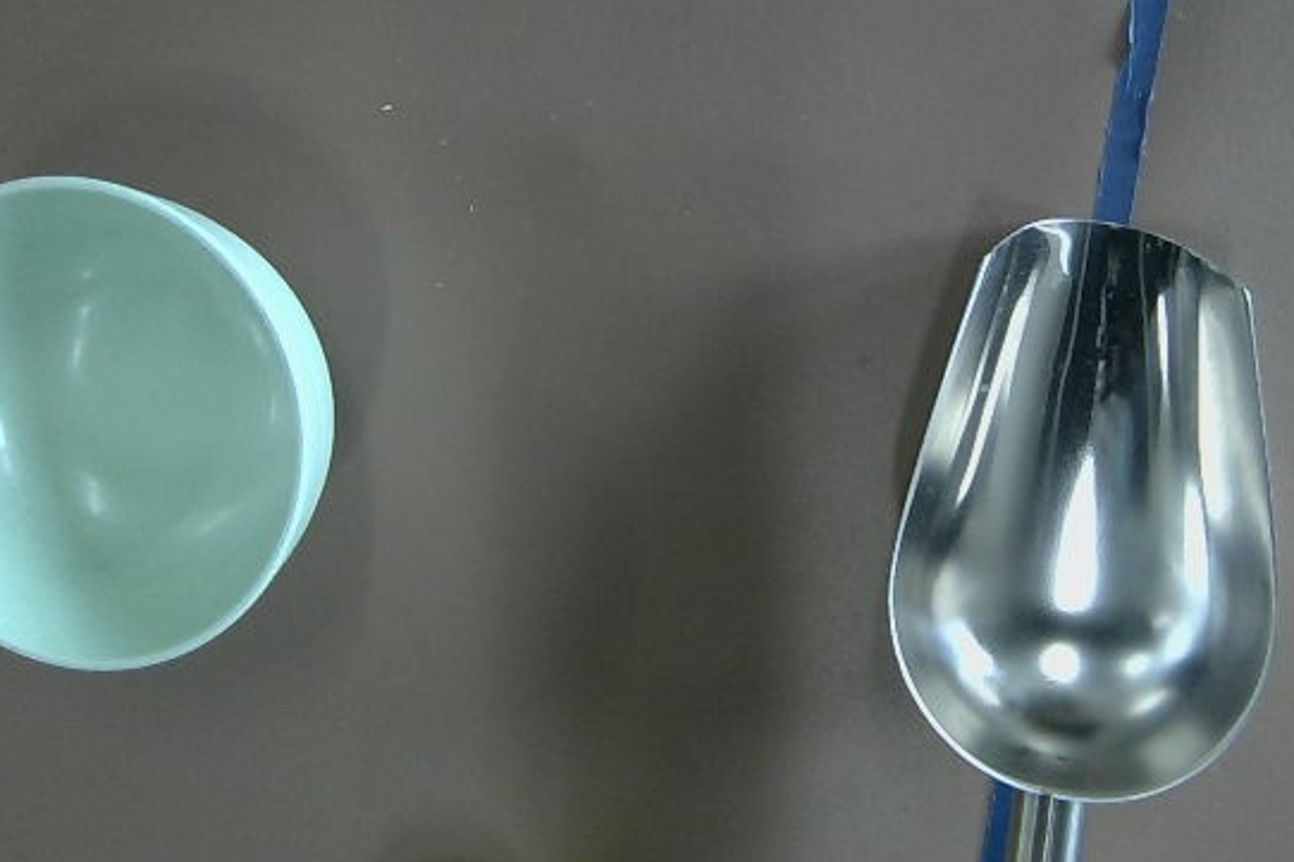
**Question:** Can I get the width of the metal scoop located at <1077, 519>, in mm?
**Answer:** 98

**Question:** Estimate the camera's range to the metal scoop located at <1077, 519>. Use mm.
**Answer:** 296

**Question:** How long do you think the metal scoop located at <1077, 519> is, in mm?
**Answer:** 155

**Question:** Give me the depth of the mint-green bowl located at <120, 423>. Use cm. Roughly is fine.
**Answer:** 35

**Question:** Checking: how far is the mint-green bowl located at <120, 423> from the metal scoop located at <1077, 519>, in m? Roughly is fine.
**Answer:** 0.29

